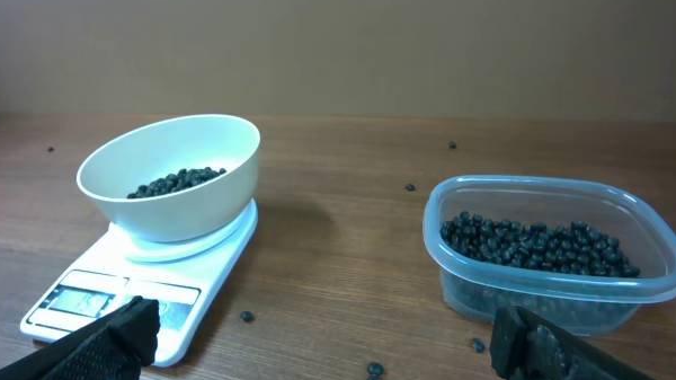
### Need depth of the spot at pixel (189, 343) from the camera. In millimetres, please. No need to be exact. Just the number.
275

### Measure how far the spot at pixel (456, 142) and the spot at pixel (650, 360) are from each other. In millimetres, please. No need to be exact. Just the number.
331

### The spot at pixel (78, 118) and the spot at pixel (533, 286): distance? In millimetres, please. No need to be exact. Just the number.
852

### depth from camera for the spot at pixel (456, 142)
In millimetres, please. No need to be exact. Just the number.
527

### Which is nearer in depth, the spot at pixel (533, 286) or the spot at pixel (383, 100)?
spot at pixel (533, 286)

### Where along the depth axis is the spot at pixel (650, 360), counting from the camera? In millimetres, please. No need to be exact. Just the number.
256

